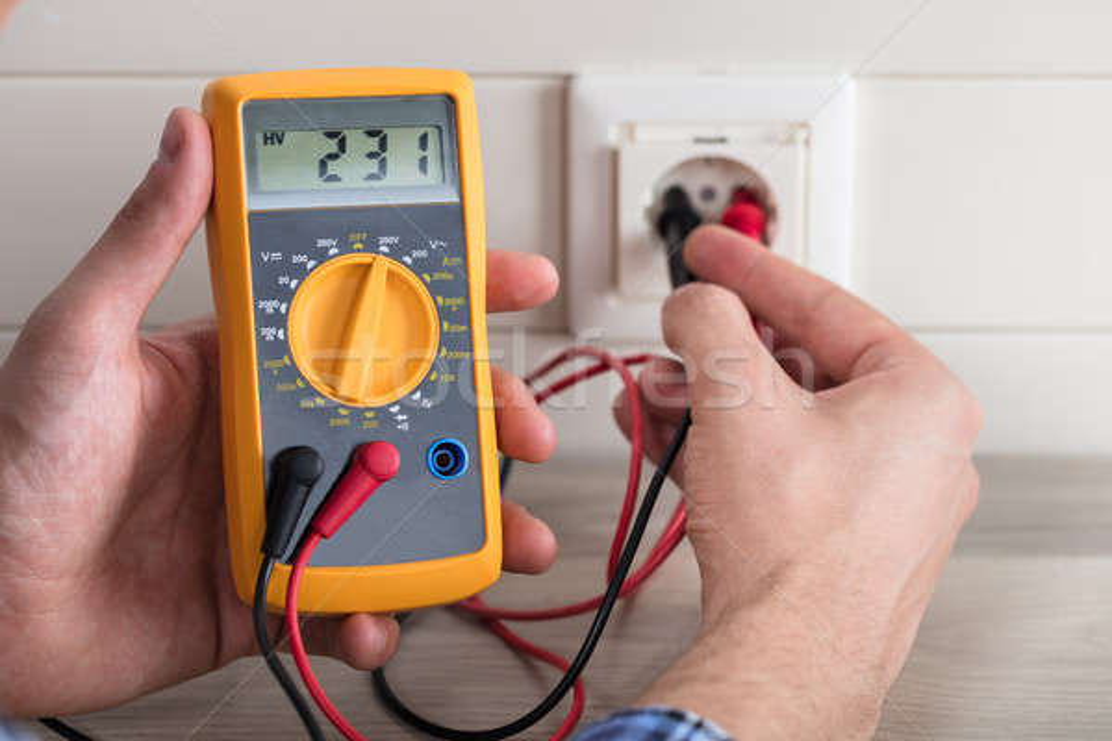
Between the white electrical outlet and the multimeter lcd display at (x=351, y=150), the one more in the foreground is the multimeter lcd display.
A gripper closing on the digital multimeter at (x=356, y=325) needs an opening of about 0.066 m.
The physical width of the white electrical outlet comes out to 0.081 m.
